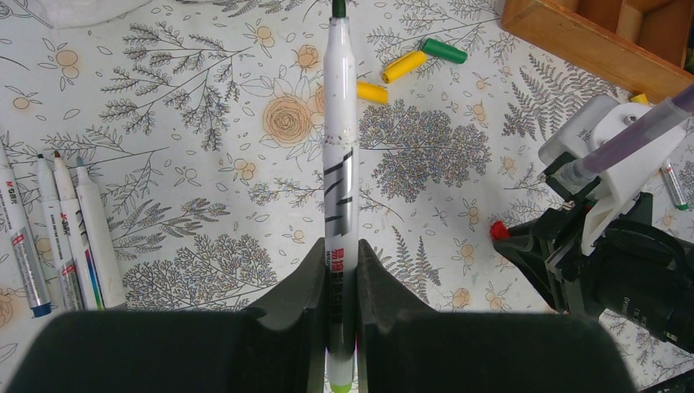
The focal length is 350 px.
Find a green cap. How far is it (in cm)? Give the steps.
Location: (443, 51)
Endpoints: (422, 44), (467, 58)
Size in the image = √((467 - 422)² + (58 - 44)²) = 47 px
Physical size ≈ 4.4 cm
Depth = focal length · physical size / size in the image = 350 · 4.4 / 47 = 32.8 cm
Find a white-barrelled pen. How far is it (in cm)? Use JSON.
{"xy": [340, 155], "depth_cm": 9.1}
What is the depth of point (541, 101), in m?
0.350
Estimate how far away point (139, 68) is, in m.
0.256
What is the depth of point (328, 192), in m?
0.096
